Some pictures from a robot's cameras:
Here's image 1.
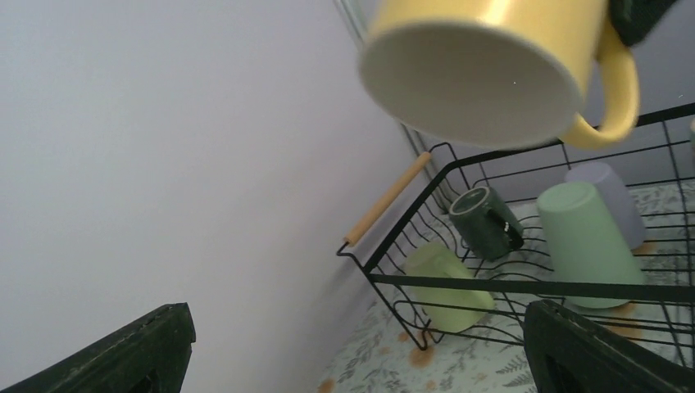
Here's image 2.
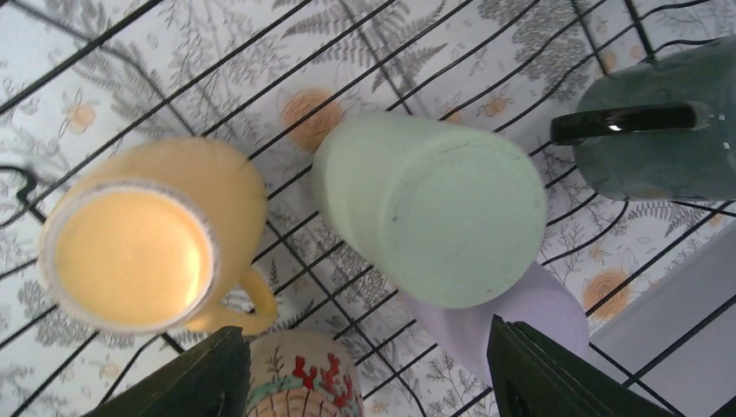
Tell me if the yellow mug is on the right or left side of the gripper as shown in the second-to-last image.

right

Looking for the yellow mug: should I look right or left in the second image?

left

